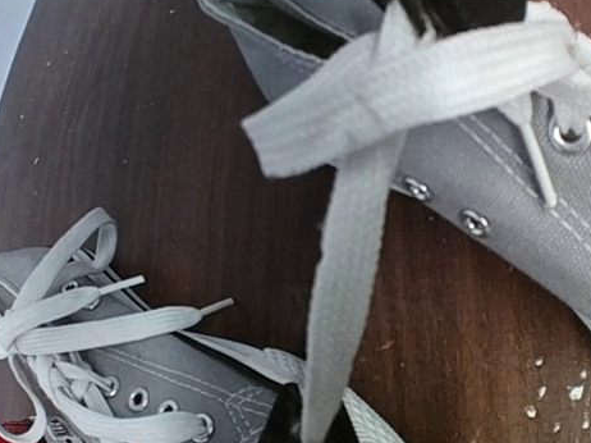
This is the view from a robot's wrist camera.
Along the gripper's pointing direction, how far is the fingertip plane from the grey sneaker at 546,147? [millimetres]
10
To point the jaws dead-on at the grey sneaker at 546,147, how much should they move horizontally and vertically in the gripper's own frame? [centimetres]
right by 4.7, up by 6.1
